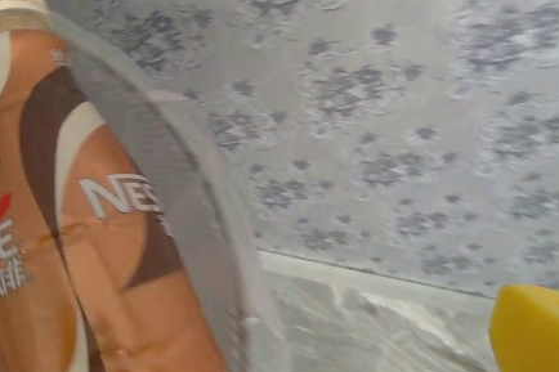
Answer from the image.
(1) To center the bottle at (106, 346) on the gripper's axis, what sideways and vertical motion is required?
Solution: 3.2 cm left / 3.0 cm down
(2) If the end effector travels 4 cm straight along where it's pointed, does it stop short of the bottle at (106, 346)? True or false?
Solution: False
